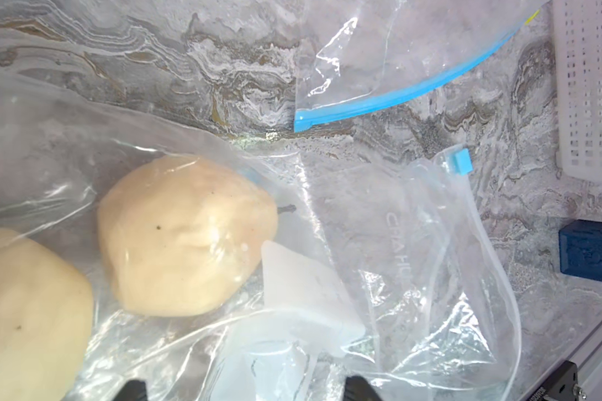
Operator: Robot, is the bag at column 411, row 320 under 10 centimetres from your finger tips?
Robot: nope
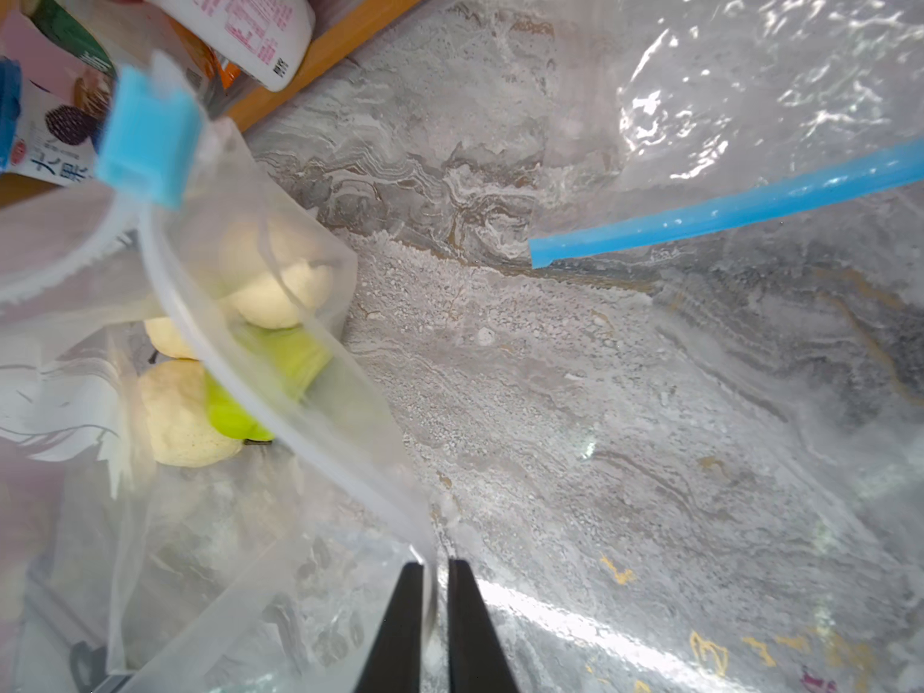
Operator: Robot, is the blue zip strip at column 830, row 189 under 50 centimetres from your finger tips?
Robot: yep
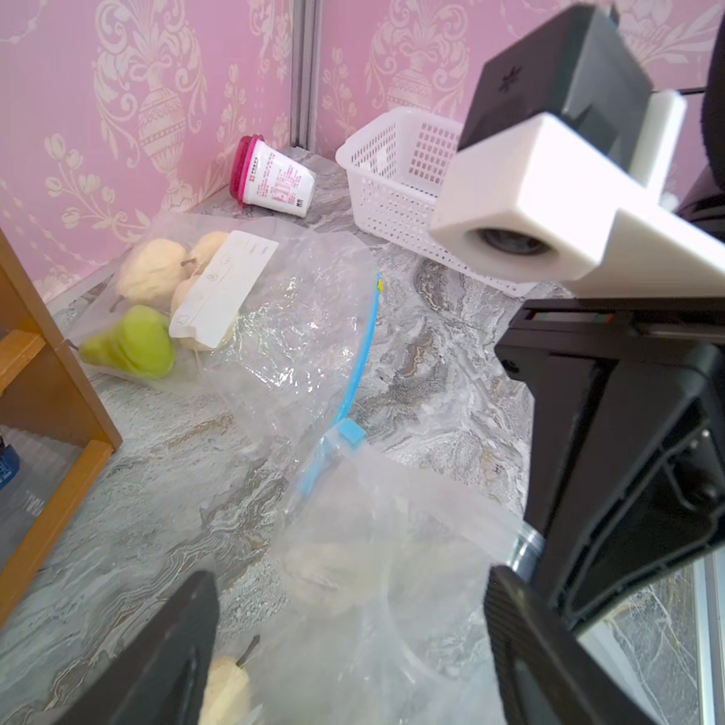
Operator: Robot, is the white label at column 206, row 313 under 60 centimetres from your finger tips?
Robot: yep
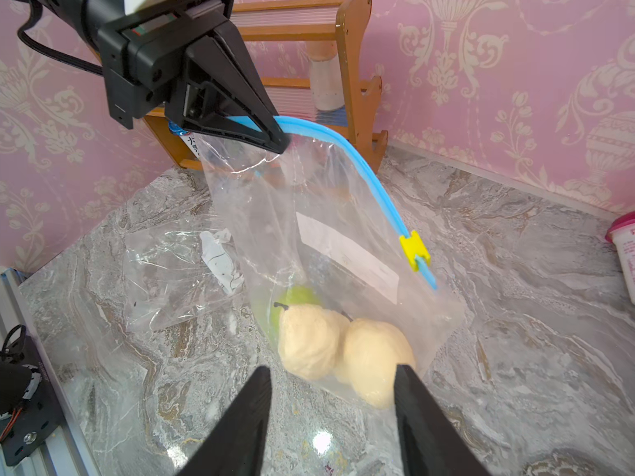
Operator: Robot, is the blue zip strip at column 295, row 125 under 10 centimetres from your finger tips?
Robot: nope
